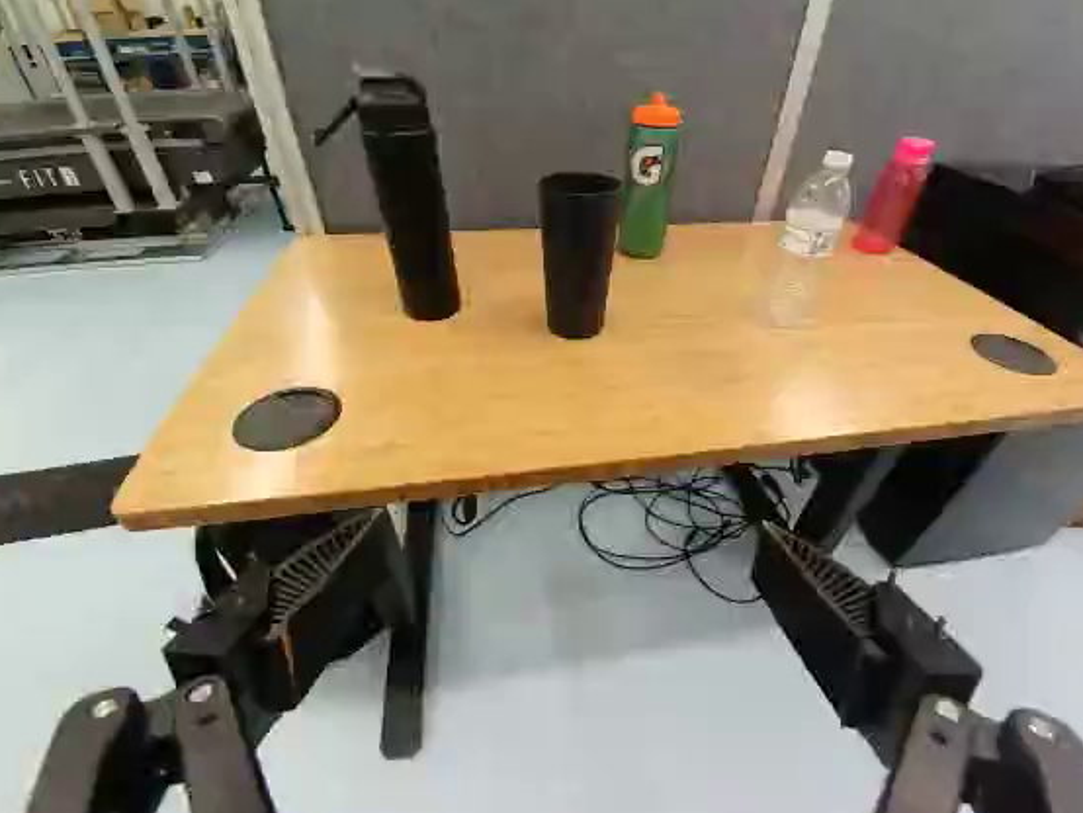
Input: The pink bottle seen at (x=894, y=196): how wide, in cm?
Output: approx. 7.3 centimetres
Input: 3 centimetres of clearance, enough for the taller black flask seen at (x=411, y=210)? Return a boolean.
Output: false
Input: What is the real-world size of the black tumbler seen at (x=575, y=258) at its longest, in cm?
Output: approx. 18.2 centimetres
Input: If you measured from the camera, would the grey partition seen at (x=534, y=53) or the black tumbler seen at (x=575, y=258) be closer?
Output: the black tumbler
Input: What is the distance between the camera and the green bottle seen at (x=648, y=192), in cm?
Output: approx. 69.7 centimetres
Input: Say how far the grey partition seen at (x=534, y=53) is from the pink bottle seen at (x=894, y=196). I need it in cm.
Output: approx. 61.9 centimetres
